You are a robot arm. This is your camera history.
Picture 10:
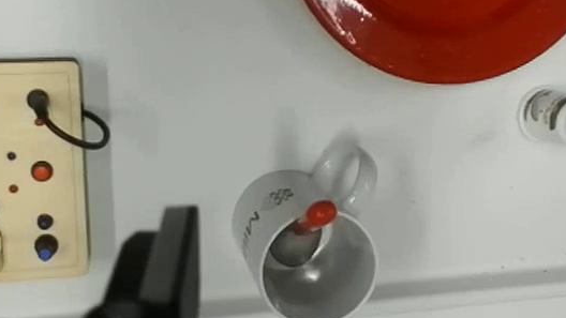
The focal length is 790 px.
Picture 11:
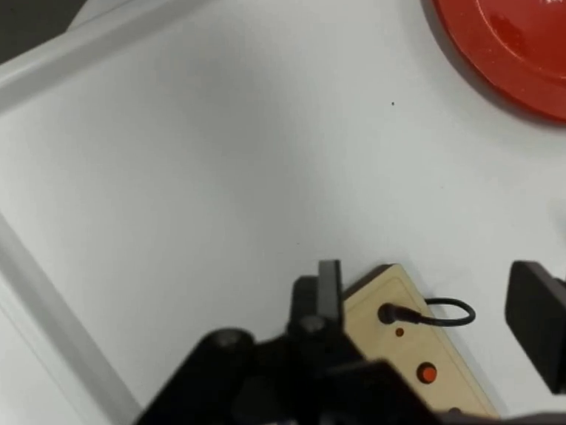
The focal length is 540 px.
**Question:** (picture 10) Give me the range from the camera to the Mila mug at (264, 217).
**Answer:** ~20.6 inches

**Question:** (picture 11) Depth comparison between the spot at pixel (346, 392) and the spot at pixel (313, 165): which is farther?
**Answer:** the spot at pixel (313, 165)

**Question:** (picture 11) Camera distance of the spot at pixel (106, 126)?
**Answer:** ~14.7 inches

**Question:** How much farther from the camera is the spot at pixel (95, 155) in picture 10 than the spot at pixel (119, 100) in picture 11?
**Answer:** 6.9 inches

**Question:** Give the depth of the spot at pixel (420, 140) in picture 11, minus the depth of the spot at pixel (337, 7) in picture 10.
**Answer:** -5.6 inches

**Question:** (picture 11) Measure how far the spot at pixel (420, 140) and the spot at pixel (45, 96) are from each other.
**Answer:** ~10.3 inches

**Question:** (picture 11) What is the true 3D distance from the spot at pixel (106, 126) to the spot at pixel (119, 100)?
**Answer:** ~0.8 inches

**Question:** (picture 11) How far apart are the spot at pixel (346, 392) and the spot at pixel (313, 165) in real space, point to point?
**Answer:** ~12.0 inches

